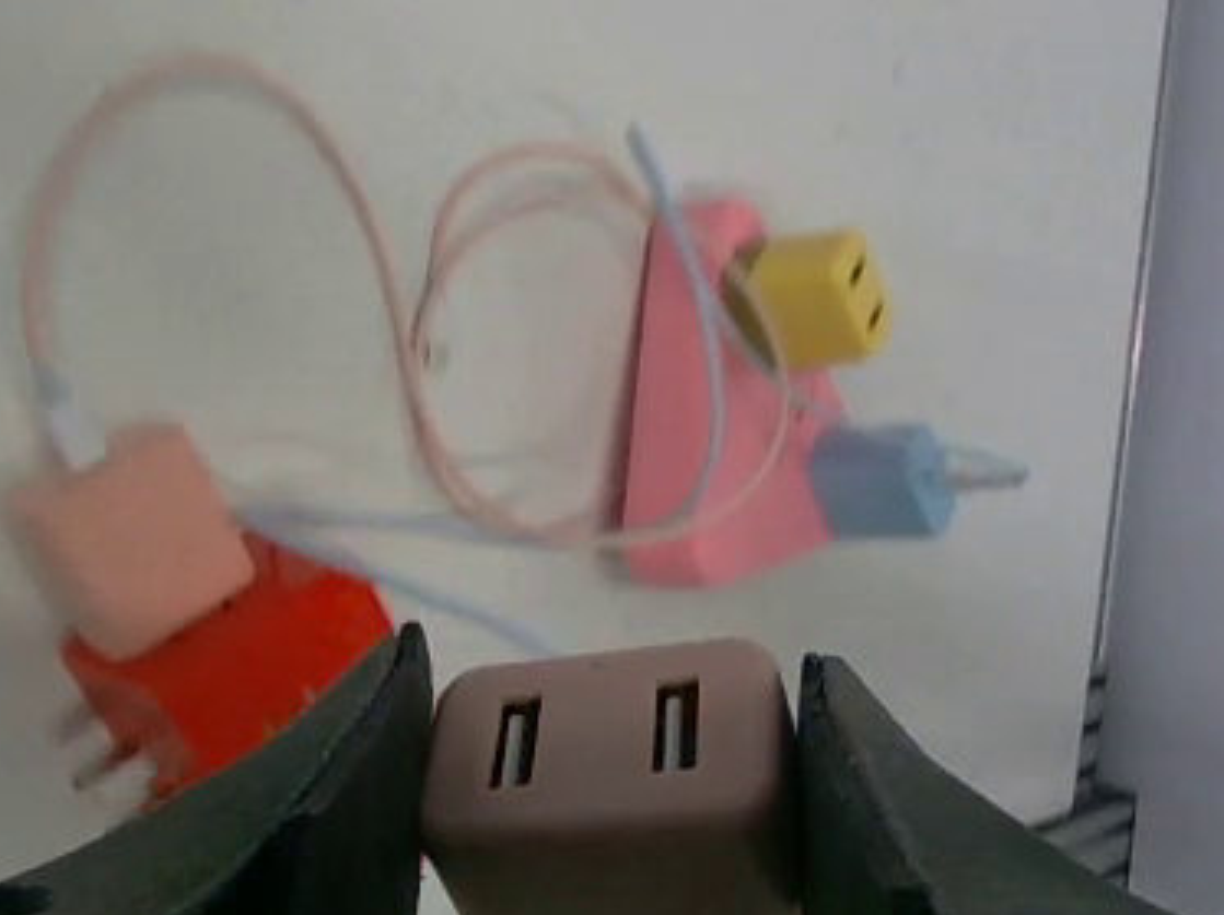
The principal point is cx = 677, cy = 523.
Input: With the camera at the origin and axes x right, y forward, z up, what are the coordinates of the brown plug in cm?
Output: (-0.5, 12.2, -2.9)
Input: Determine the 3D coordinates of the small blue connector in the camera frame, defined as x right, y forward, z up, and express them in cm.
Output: (7.4, 47.0, 1.4)
